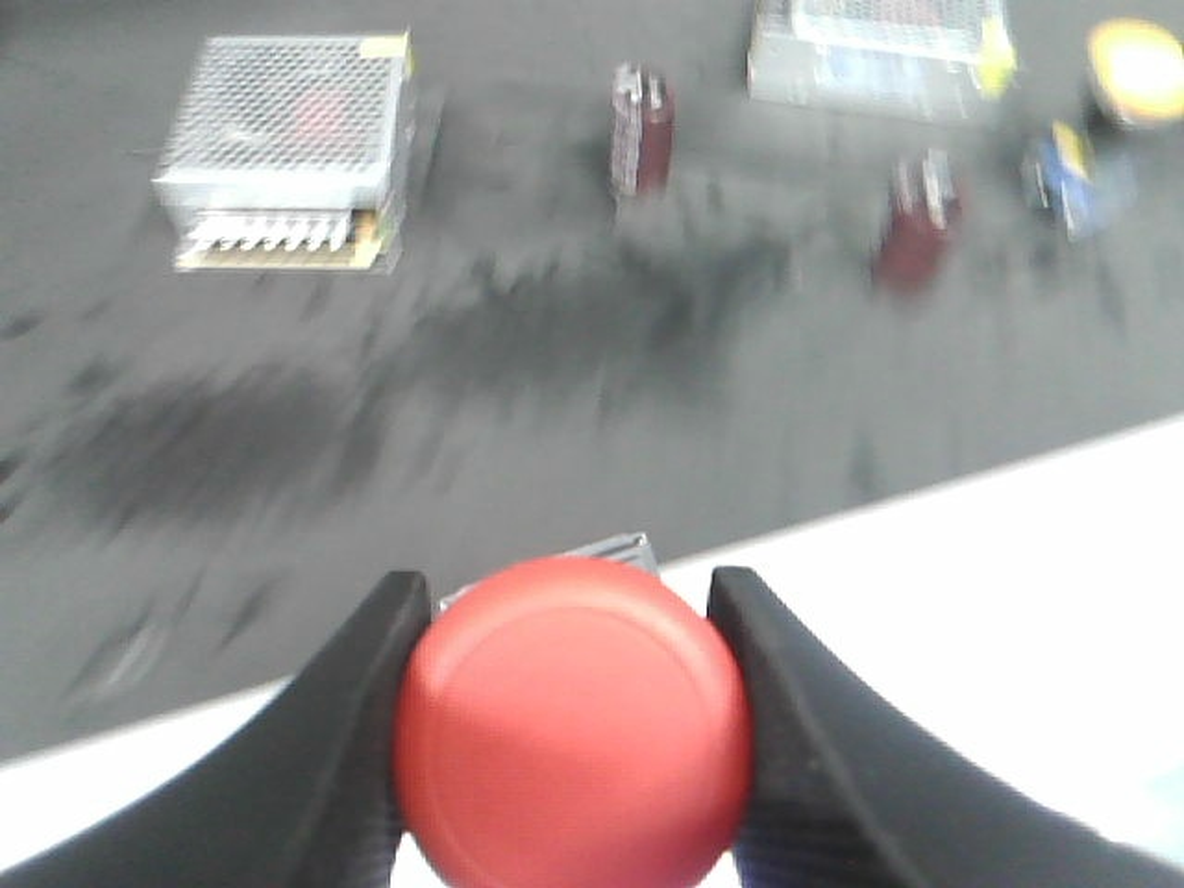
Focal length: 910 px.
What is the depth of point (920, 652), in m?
0.30
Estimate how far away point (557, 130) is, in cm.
48.4
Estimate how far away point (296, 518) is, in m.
0.34
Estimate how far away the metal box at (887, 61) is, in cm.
44.8
